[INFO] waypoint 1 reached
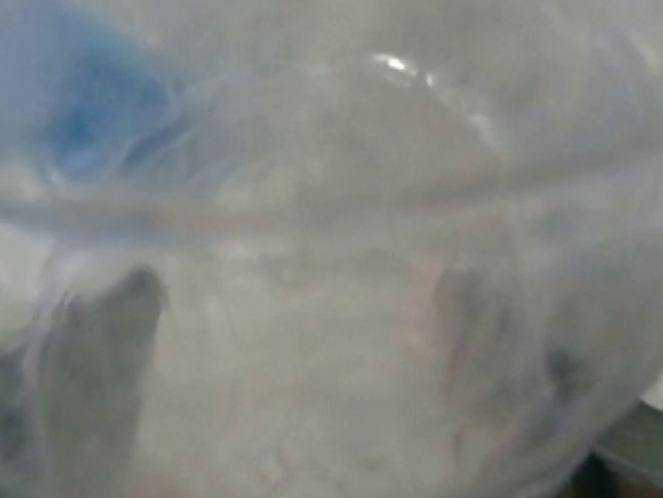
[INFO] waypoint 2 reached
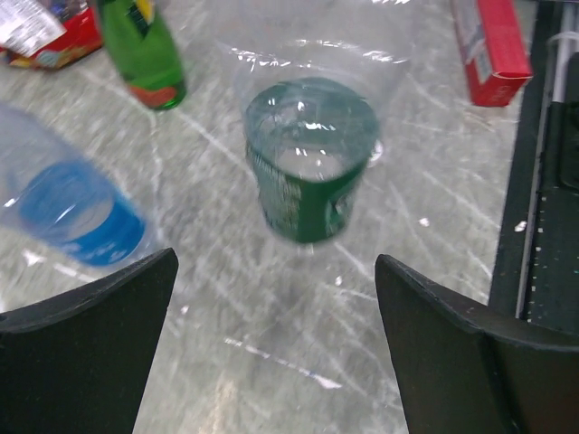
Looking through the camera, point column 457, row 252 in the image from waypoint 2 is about 33.8 cm away.
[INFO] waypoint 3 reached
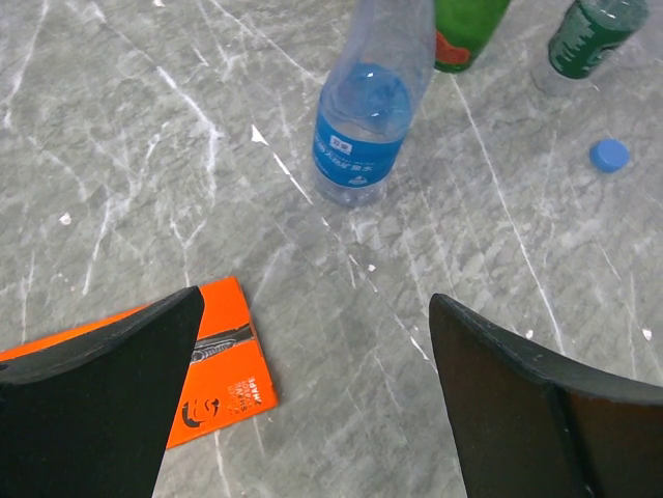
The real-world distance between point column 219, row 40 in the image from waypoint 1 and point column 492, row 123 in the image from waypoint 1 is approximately 11.4 cm.
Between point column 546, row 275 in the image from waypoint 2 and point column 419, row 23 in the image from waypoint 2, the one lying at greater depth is point column 419, row 23 in the image from waypoint 2.
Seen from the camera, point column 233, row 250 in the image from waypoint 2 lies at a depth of 34.0 cm.
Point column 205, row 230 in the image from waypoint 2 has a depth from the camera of 34.9 cm.
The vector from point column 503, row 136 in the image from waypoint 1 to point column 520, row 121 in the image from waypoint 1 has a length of 0.8 cm.
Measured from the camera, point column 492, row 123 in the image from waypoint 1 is 27.6 cm away.
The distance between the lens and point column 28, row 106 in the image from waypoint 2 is 41.3 cm.
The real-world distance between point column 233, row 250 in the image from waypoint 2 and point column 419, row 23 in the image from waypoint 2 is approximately 38.7 cm.
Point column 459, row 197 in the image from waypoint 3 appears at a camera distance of 37.3 cm.
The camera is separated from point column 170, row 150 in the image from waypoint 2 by 38.7 cm.
